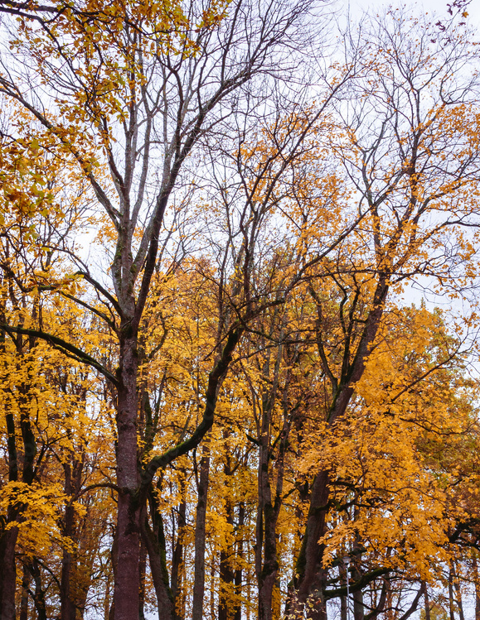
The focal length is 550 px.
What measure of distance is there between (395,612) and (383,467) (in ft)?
38.9

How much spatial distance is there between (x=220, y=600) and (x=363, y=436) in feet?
35.5

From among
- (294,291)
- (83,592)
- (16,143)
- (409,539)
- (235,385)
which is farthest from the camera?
(83,592)

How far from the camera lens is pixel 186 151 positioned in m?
10.2

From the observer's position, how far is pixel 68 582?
1727cm

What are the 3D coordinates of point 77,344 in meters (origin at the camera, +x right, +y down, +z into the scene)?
(-4.50, 0.98, 15.26)

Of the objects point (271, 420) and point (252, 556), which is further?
point (252, 556)

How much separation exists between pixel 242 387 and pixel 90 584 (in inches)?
492

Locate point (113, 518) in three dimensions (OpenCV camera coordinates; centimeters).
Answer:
(-527, 869, 2238)

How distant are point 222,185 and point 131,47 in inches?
195

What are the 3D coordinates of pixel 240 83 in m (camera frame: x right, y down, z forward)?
(0.01, -3.97, 9.86)

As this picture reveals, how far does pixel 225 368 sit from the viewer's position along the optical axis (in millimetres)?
9691

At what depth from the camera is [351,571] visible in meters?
15.0

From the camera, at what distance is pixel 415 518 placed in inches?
387

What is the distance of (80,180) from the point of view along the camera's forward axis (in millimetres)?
13992

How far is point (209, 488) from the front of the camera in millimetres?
18107

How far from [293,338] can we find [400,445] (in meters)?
5.35

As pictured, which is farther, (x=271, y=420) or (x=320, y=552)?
(x=271, y=420)

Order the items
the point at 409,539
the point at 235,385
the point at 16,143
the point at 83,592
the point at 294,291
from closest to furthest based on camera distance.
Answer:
1. the point at 16,143
2. the point at 409,539
3. the point at 294,291
4. the point at 235,385
5. the point at 83,592

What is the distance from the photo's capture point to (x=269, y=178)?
9.82 meters

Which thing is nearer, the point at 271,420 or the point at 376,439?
the point at 376,439

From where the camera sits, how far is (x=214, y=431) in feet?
47.0

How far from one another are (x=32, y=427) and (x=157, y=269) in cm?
529
